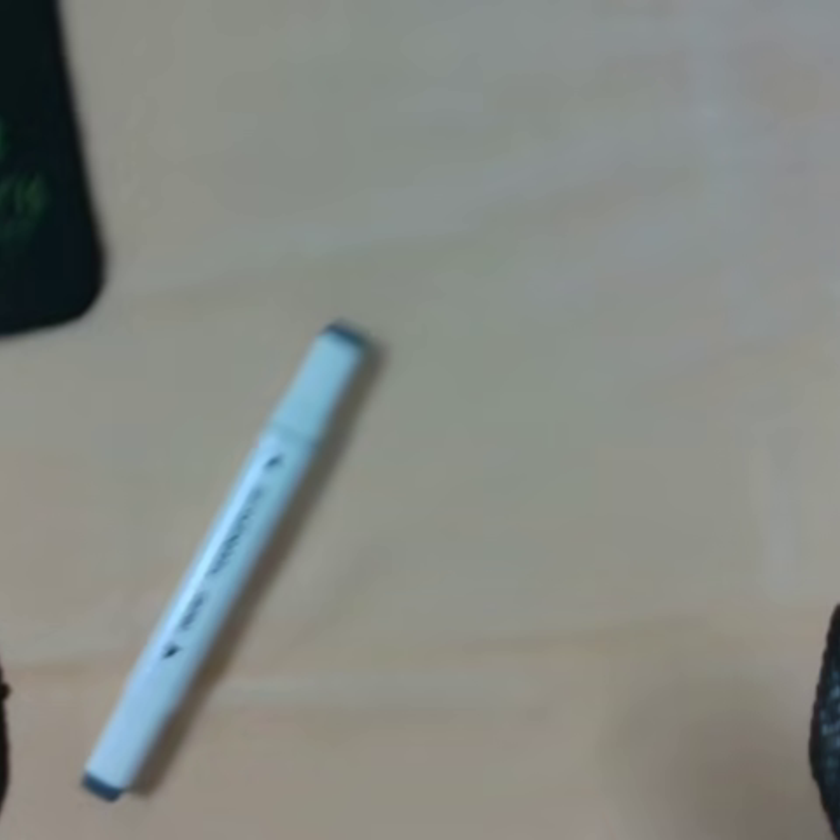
Need the left-right offset of the pen at (231, 562) wrt the fingertips.
=> Around 0.042 m to the left.
Along the approach vector, what's the offset from the TCP to the pen at (231, 562)?
=> 0.161 m from the fingertips.
